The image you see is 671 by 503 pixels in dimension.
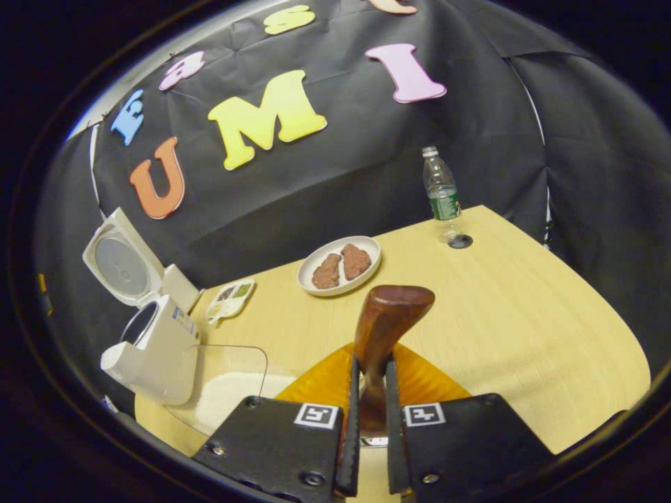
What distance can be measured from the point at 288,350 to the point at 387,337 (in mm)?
305

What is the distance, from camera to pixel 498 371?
161mm

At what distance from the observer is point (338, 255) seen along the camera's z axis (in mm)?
542

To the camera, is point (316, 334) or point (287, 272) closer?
point (316, 334)

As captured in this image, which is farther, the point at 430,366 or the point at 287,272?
the point at 287,272

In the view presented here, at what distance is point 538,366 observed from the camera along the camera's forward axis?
133 mm

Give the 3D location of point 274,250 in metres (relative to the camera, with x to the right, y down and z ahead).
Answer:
(-0.204, -0.005, 0.729)

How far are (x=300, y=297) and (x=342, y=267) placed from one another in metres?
0.118

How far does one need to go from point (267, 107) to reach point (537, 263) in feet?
2.699

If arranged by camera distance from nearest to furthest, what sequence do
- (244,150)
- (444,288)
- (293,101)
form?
(444,288), (293,101), (244,150)

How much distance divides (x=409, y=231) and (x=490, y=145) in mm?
460

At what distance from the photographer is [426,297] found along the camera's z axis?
8.2cm

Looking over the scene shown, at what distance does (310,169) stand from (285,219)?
0.187 meters

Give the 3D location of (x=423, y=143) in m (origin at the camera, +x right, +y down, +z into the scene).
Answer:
(0.245, -0.366, 0.557)

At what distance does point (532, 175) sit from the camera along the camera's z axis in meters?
0.532

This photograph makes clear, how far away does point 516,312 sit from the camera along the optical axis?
21.2 centimetres

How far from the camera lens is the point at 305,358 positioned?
31.2 cm

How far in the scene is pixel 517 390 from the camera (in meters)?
0.126

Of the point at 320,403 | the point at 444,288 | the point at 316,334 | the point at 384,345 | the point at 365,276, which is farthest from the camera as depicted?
the point at 365,276

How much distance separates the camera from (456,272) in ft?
1.103

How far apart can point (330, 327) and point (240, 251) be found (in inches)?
20.46

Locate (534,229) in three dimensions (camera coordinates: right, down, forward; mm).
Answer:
(772, -107, 623)

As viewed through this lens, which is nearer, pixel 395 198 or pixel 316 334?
pixel 316 334
